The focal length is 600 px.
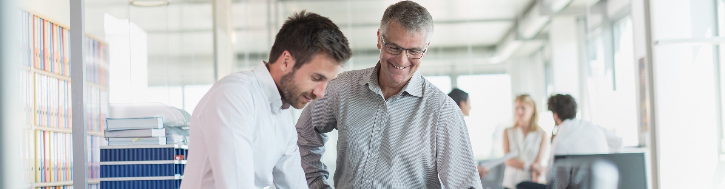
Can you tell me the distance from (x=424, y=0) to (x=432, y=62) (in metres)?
0.63

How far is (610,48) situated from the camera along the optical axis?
5621mm

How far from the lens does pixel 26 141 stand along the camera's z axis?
341 centimetres

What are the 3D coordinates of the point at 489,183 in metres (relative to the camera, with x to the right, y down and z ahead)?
(1.11, 0.78, 5.24)

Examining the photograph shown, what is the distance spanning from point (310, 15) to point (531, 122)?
14.6ft

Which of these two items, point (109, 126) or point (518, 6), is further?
point (518, 6)

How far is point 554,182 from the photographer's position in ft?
10.2

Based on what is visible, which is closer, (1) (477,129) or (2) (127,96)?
(2) (127,96)

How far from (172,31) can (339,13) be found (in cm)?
233

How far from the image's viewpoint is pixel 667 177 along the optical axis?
363cm

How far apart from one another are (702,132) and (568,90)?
7.13 ft

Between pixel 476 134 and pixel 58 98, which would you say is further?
pixel 476 134

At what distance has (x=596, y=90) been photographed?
5.71 metres

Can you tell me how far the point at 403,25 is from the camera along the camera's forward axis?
1.78 m

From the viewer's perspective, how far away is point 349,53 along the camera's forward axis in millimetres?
1525

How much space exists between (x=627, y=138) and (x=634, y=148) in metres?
0.13

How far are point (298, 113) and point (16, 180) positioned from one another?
10.9 ft

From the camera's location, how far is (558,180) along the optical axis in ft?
10.2

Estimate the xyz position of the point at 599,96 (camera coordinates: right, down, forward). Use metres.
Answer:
(2.27, 0.02, 5.70)

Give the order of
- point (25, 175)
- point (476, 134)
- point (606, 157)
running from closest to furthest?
point (606, 157)
point (25, 175)
point (476, 134)

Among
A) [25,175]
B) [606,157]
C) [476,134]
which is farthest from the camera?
[476,134]

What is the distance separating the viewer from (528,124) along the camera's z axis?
5.59 meters

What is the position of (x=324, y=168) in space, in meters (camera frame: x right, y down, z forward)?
(-0.13, 0.26, 2.08)
